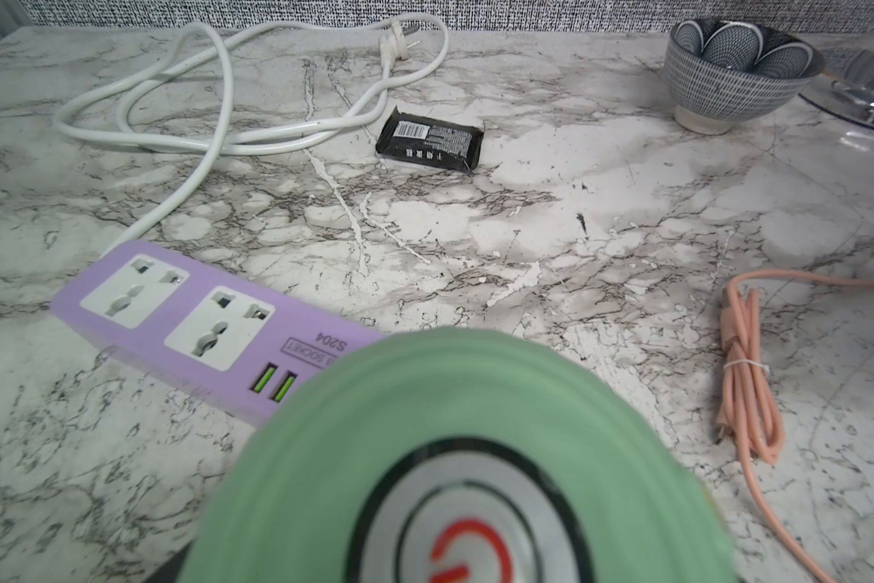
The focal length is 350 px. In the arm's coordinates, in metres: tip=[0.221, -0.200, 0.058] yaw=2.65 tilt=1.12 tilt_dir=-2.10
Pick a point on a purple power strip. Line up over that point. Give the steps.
Purple power strip: at (306, 337)
Going straight down, the gripper lands at: (427, 533)
Offset right in the image ≈ -0.053 m
Offset up in the image ≈ 0.063 m
Image right, in the arm's axes = (cos(yaw), sin(yaw)) = (cos(2.65), sin(2.65)) = (-0.882, 0.472)
Image up, in the arm's axes = (-sin(yaw), cos(yaw)) = (-0.472, -0.882)
Move = offset right × image right + offset up × image up = -0.053 × (-0.882, 0.472) + 0.063 × (-0.472, -0.882) = (0.017, -0.081) m
Goal = tip + move = (0.221, -0.200) + (0.017, -0.081) = (0.238, -0.281) m
Length of the move = √(0.017² + (-0.081)²) = 0.083 m
Lined up to begin with (within 0.02 m)? 0.083 ≥ 0.02, so no
